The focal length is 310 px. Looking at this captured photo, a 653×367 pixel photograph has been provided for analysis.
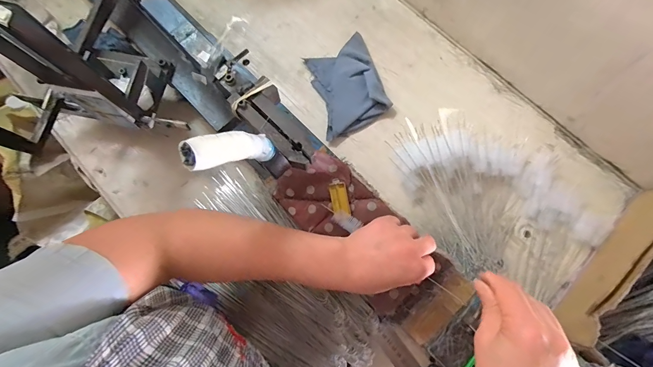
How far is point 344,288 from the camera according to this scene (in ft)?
1.046

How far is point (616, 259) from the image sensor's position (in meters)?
0.402

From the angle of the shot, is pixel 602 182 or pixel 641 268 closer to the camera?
pixel 641 268

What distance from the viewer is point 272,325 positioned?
16.66 inches

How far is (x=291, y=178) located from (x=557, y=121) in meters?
0.446

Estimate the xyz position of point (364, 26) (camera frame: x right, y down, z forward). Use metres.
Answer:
(0.068, -0.282, 0.560)

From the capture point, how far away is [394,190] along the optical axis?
494 mm

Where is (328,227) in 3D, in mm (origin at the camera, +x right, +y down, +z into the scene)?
(3, 59, 416)

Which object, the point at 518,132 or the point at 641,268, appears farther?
the point at 518,132

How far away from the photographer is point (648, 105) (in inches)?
16.06

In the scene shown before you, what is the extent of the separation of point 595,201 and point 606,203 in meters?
0.018

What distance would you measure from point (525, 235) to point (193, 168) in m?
0.477

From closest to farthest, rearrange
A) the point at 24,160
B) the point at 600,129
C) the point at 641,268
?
the point at 641,268, the point at 600,129, the point at 24,160

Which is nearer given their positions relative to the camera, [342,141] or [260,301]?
[260,301]

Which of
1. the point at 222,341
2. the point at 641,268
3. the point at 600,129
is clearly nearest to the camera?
the point at 222,341

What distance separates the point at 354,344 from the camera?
406mm

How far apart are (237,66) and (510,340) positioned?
451 mm

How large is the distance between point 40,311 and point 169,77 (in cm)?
37.4

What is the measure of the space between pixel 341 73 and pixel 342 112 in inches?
2.72

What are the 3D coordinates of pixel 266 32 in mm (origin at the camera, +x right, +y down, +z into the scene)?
(-103, -259, 534)

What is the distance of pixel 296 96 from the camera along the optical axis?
531 mm

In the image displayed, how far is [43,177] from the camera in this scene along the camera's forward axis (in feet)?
1.865

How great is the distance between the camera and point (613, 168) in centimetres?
49.6
